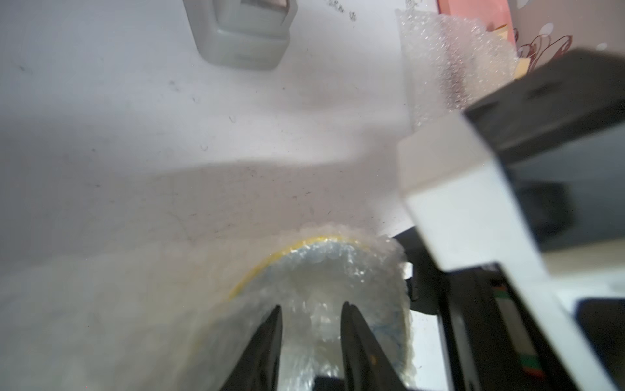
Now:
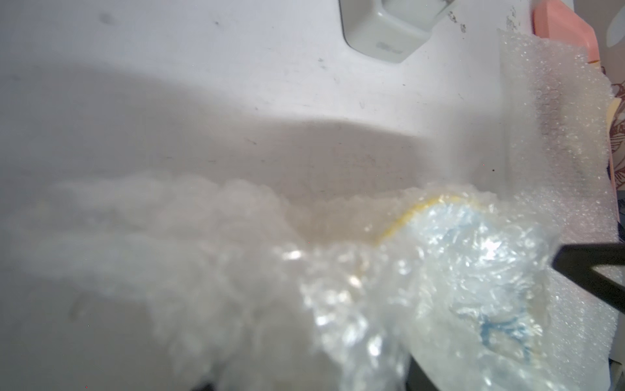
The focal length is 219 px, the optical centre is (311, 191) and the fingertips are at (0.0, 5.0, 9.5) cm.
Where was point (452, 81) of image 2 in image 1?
[343, 73]
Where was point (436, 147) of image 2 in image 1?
[332, 142]
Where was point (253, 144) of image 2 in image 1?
[96, 186]
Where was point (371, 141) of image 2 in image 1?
[249, 153]
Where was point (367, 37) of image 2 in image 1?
[219, 52]
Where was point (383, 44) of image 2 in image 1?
[241, 56]
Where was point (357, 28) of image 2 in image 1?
[206, 45]
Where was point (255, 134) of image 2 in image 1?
[98, 176]
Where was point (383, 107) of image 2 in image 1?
[261, 115]
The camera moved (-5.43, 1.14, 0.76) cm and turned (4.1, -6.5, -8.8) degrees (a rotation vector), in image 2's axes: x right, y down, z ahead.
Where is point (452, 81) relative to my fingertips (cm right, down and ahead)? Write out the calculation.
In image 1: (343, 73)
Lens distortion: small
Corrected for the turn = (343, 73) rotated by (-4.1, 6.5, 8.8) degrees = (384, 98)
Disparity in x = 384 − 452 = -68 px
Pixels from centre = 384 − 311 = 73 px
Depth = (focal length × move right − pixels from centre × move ahead) ÷ disparity = (219 × (-5.43) − 73 × 0.76) ÷ (-68) = (-1189.17 − 55.48) ÷ (-68) = -1244.65 ÷ (-68) = 18.3 cm
Right of the camera ≈ 11.8 cm
Down from the camera ≈ -8.7 cm
Offset = (right, down, depth) − fingertips = (11.8, -8.7, 18.3) − (0.0, 5.0, 9.5) = (11.8, -13.7, 8.8) cm
Is that point where the fingertips would close? no
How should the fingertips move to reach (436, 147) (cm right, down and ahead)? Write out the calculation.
In image 1: (332, 142)
Lens distortion: small
Corrected for the turn = (332, 142) rotated by (-4.1, 6.5, 8.8) degrees = (363, 163)
Disparity in x = 363 − 436 = -73 px
Pixels from centre = 363 − 311 = 52 px
Depth = (focal length × move right − pixels from centre × move ahead) ÷ disparity = (219 × (-5.43) − 52 × 0.76) ÷ (-73) = (-1189.17 − 39.52) ÷ (-73) = -1228.69 ÷ (-73) = 16.8 cm
Right of the camera ≈ 9.6 cm
Down from the camera ≈ -3.1 cm
Offset = (right, down, depth) − fingertips = (9.6, -3.1, 16.8) − (0.0, 5.0, 9.5) = (9.6, -8.1, 7.3) cm
Is that point where the fingertips would close? no
